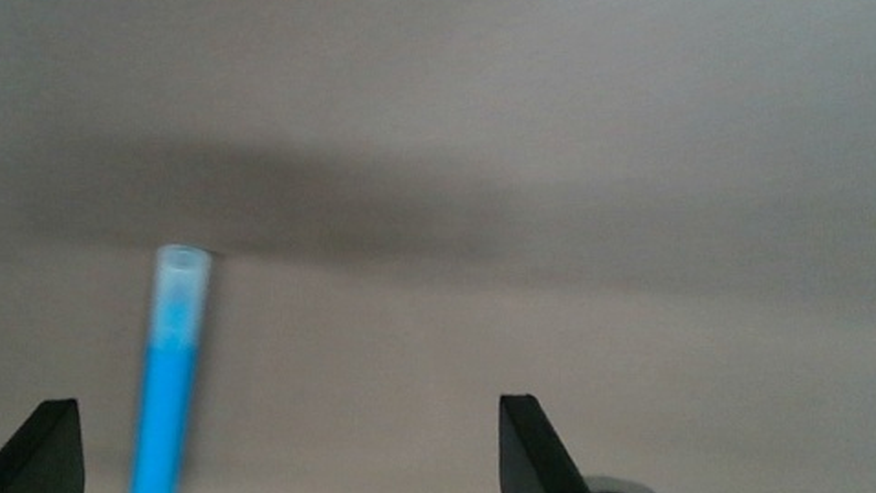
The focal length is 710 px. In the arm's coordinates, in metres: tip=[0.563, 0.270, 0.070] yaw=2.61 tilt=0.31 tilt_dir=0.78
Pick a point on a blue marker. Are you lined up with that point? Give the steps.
Blue marker: pixel (180, 266)
Where the gripper would land: (319, 247)
Error right in the image: about -0.046 m
Error up in the image: about -0.007 m
Image right, in the arm's axes = (cos(yaw), sin(yaw)) = (cos(2.61), sin(2.61)) = (-0.862, 0.507)
Image up, in the arm's axes = (-sin(yaw), cos(yaw)) = (-0.507, -0.862)
Move = error right * image right + error up * image up = -0.046 * (-0.862, 0.507) + (-0.007) * (-0.507, -0.862) = (0.043, -0.017) m
New position = tip + move = (0.563, 0.270) + (0.043, -0.017) = (0.606, 0.253) m
Distance to move = sqrt(0.043^2 + (-0.017)^2) = 0.046 m
Lined up (within 0.02 m)? 0.046 >= 0.02, so no
